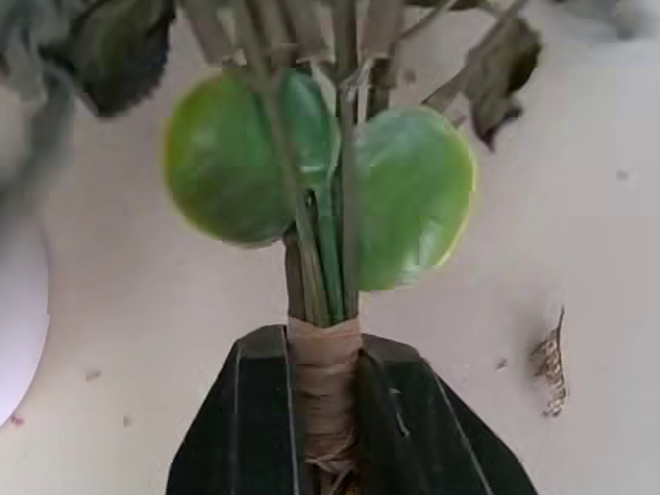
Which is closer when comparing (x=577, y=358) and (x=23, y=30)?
(x=23, y=30)

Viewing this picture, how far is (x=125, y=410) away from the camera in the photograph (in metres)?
0.14

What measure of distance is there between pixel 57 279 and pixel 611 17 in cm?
13.8

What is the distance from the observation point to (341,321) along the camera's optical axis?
9.0 cm

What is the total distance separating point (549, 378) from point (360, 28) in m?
0.09

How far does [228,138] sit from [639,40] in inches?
4.06

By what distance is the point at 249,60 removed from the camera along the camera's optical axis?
0.08m

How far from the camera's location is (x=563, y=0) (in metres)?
0.14

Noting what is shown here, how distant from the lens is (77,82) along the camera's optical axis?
3.67 inches

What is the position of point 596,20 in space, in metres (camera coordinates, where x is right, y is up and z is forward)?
(0.057, 0.049, 0.141)

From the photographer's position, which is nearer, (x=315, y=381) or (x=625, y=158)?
(x=315, y=381)

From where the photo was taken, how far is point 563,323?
5.45 inches

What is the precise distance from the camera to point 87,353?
139mm

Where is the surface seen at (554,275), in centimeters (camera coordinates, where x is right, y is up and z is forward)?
(4.9, -0.6, 13.9)

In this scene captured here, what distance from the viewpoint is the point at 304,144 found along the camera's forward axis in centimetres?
8.6

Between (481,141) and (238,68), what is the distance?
70 mm

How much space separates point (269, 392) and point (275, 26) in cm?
4.8

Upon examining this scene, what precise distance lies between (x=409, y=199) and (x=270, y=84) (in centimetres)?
2.6

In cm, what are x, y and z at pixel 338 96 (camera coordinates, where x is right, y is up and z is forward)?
(0.1, 2.1, 8.7)

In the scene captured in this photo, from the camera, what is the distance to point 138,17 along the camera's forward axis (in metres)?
0.09

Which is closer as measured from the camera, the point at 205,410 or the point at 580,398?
the point at 205,410
